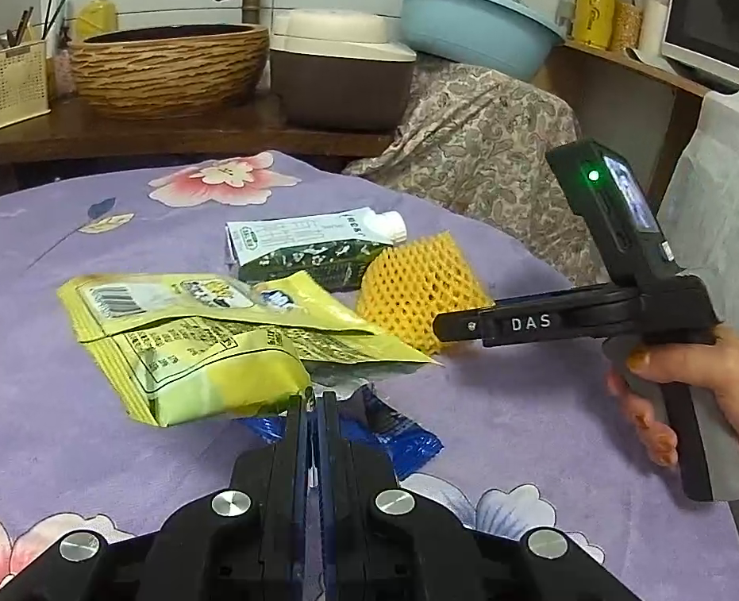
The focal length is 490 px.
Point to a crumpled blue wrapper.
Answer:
[390,435]

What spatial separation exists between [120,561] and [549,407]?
283 millimetres

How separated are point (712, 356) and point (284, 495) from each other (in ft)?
0.720

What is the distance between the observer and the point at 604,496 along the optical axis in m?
0.243

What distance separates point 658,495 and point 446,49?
794 millimetres

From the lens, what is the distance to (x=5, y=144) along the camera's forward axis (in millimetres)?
625

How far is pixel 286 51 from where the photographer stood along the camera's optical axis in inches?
25.62

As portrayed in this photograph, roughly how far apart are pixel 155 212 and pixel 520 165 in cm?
63.9

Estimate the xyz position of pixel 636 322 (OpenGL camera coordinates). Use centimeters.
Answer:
(13.0, -1.1, -21.3)

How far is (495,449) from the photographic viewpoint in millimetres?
266

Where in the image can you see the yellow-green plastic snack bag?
[200, 364]

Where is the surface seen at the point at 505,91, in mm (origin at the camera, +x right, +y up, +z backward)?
(235, 345, -745)

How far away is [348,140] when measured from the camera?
0.738m

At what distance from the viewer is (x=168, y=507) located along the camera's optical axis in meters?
0.205

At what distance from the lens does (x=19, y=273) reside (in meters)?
0.306

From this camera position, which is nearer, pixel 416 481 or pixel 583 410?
pixel 416 481

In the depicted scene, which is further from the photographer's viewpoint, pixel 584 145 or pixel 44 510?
pixel 584 145

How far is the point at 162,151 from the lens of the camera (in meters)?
0.688

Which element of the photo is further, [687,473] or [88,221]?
[88,221]
